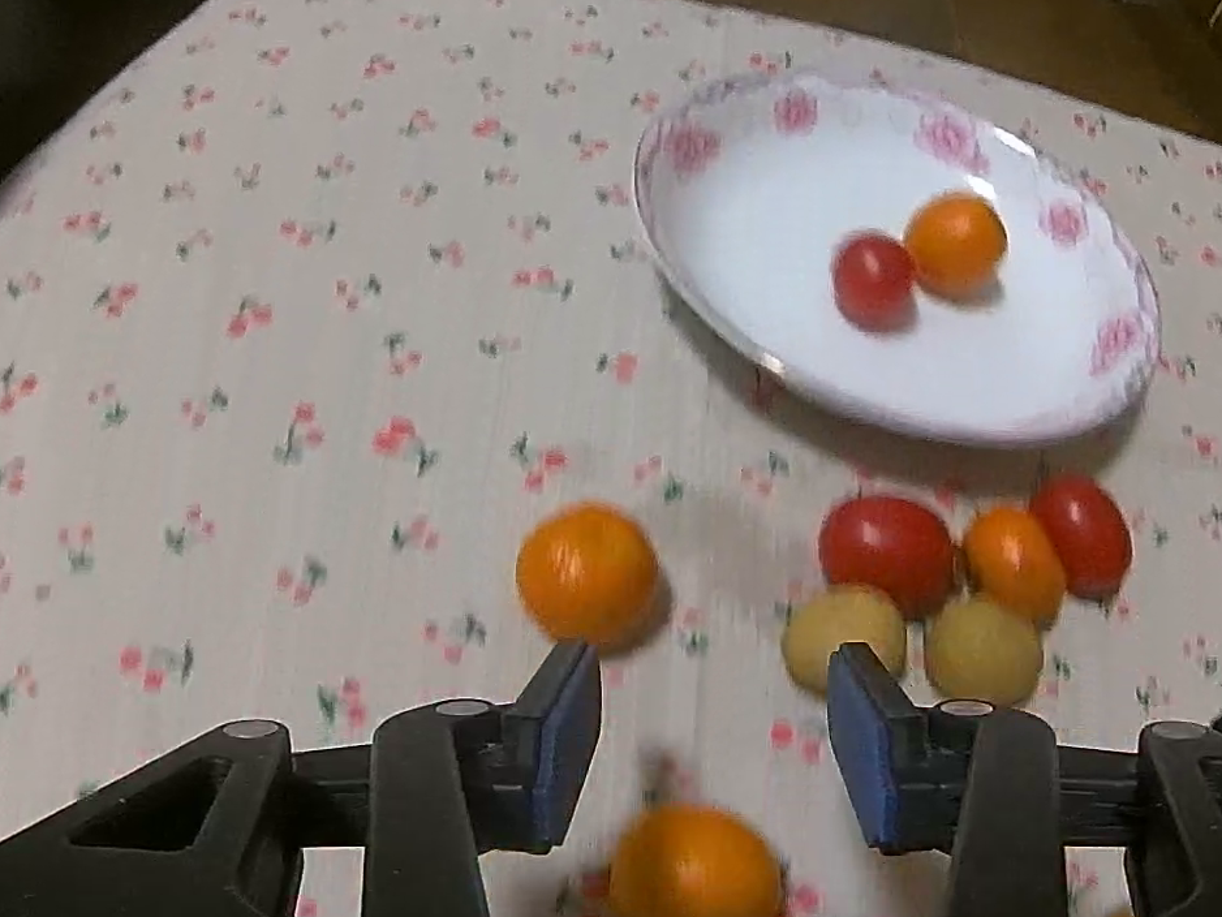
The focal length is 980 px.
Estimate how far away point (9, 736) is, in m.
0.18
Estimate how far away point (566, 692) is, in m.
0.12
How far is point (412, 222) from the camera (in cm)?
31.7
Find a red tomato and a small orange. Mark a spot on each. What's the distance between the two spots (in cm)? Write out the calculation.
Red tomato: pixel (874, 279), depth ≈ 30.7 cm
Small orange: pixel (955, 242), depth ≈ 31.9 cm
Offset across the image ≈ 3.4 cm
Depth offset = 31.9 - 30.7 = 1.2 cm
Total distance = √(offset across the image² + depth offset²) = √(3.4² + 1.2²) = 3.6 cm
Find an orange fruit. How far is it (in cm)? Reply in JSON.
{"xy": [1014, 562], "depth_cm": 25.0}
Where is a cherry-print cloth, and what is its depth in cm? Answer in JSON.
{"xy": [203, 344], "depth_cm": 26.4}
